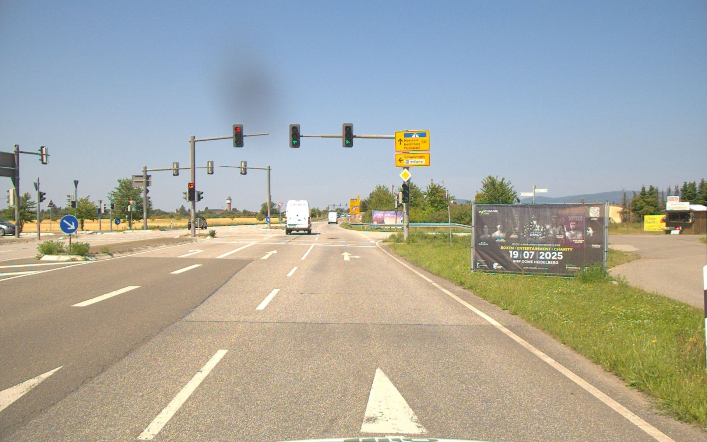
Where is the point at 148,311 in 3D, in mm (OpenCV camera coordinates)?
(-3463, 1462, 9757)

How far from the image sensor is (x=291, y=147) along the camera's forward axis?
36.7m

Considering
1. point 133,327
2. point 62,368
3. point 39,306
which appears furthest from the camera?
point 39,306

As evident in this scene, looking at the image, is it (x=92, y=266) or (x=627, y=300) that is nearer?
(x=627, y=300)

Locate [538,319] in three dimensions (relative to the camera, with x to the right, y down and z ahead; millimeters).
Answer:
(2690, 1469, 8939)

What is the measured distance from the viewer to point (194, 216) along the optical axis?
3864cm

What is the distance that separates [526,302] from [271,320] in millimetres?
4387

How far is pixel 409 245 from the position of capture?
29.3 meters

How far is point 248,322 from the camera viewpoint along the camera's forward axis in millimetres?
8769

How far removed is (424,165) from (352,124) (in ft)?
16.3

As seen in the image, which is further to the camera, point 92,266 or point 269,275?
point 92,266

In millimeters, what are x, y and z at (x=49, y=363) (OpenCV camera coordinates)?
(-3256, 1463, 6250)

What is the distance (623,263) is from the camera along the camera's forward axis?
76.4 ft

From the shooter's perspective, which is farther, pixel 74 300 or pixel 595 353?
pixel 74 300

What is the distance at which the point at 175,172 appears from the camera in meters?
63.6

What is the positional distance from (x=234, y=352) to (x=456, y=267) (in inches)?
455

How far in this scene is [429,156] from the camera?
35584 millimetres

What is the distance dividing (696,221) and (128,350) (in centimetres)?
5824

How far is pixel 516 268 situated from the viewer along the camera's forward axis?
15.9 metres

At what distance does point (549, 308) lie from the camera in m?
9.52

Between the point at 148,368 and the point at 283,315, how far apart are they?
11.5ft

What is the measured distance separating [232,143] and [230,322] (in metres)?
30.4

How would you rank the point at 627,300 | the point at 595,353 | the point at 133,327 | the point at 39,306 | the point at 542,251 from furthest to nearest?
the point at 542,251 → the point at 627,300 → the point at 39,306 → the point at 133,327 → the point at 595,353
